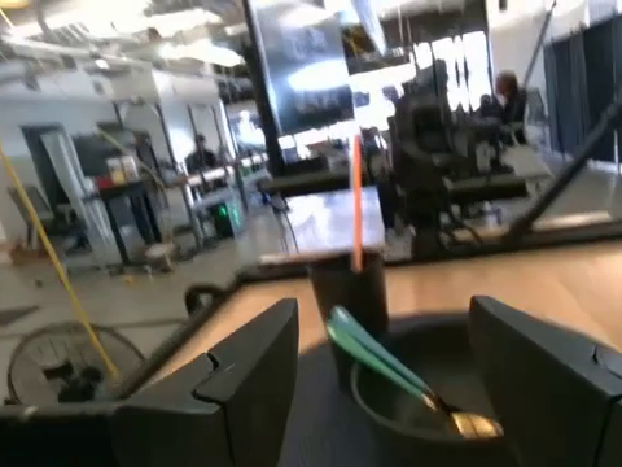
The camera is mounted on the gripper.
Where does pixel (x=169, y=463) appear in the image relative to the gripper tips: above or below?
In the image, pixel (x=169, y=463) is below the gripper tips.
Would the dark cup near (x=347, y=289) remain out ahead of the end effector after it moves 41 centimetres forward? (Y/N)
N
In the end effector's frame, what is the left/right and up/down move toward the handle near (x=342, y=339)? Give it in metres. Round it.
It's 0.01 metres left and 0.14 metres down in the gripper's frame.
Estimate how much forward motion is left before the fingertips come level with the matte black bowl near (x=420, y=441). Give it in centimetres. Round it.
About 10 centimetres along the axis.
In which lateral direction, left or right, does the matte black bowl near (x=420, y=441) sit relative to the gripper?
The answer is right.
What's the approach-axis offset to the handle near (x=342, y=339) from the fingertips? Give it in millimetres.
That'd be 203 millimetres.
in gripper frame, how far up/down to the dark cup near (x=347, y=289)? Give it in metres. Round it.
Move the gripper 0.14 metres down.
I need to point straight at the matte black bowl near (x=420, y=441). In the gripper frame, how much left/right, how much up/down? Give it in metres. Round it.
Move 0.04 metres right and 0.15 metres down.
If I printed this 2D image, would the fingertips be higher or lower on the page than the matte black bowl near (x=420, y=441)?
In the 2D image, the fingertips appear higher than the matte black bowl near (x=420, y=441).
